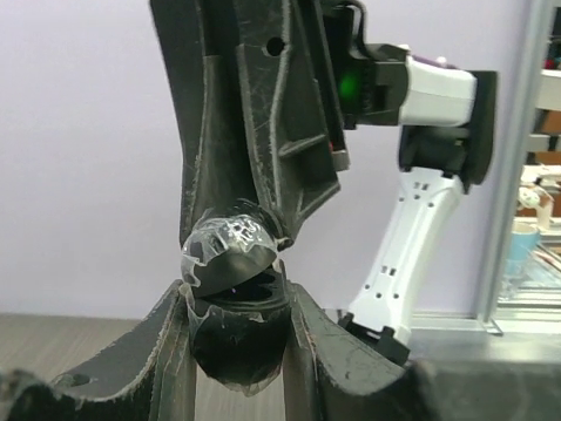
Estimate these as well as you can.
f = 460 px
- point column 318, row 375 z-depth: 75 mm
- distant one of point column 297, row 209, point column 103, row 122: point column 103, row 122
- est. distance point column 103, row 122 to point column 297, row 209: 654 mm
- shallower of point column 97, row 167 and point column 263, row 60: point column 263, row 60
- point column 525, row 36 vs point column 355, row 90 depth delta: 385 mm
